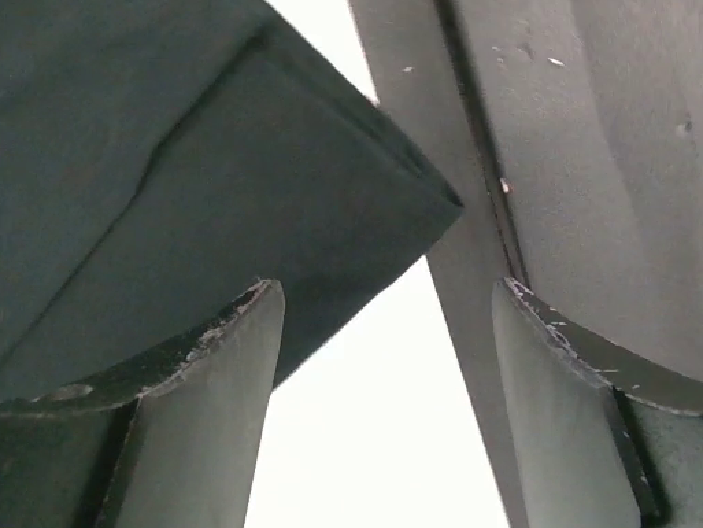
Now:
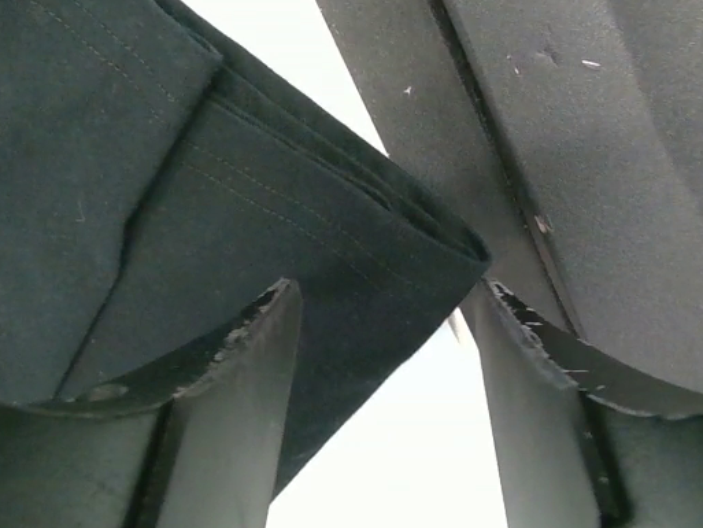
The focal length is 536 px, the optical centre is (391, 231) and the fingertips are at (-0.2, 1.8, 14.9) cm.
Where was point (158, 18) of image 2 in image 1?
out of view
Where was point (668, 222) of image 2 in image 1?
[599, 192]
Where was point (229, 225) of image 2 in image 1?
[246, 160]
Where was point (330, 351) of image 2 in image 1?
[320, 278]
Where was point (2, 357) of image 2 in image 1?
out of view
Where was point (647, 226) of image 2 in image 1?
[584, 194]
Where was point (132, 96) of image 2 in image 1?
[183, 37]
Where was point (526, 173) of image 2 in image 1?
[498, 142]
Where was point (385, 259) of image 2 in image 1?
[377, 200]
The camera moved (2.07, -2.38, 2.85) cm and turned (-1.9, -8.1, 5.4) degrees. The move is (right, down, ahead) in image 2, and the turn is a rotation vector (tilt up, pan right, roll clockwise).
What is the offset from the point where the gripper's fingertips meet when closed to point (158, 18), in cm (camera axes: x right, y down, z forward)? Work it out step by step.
In image 1: out of view, so can't triangulate
Depth by eye ≈ 14.6 cm
Right of the camera = (x − centre x) × depth / focal length = (158 − 391) × 14.6 / 536 = -6.3 cm
Down from the camera = (y − centre y) × depth / focal length = (18 − 231) × 14.6 / 536 = -5.8 cm
Offset = (right, down, depth) − fingertips = (-6.3, -5.8, 14.6) − (-0.2, 1.8, 14.9) = (-6.1, -7.6, -0.3) cm
Would closing now pinch that exact spot? no
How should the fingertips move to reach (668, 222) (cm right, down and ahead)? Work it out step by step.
In image 1: (599, 192)
Lens distortion: small
Corrected for the turn = (599, 192) rotated by (1.9, 8.1, -5.4) degrees = (687, 146)
Shift in y = 146 − 222 = -76 px
Pixels from centre = 146 − 231 = -85 px
Depth = (focal length × move down − pixels from centre × move ahead) / shift = (536 × (-2.38) − (-85) × 2.85) / (-76) = (-1275.68 − (-242.25)) / (-76) = -1033.43 / (-76) = 13.6 cm
Right of the camera = (x − centre x) × depth / focal length = (668 − 391) × 13.6 / 536 = 7.0 cm
Down from the camera = (y − centre y) × depth / focal length = (222 − 231) × 13.6 / 536 = -0.2 cm
Offset = (right, down, depth) − fingertips = (7.0, -0.2, 13.6) − (-0.2, 1.8, 14.9) = (7.2, -2.0, -1.3) cm
Would closing now pinch that exact spot? no
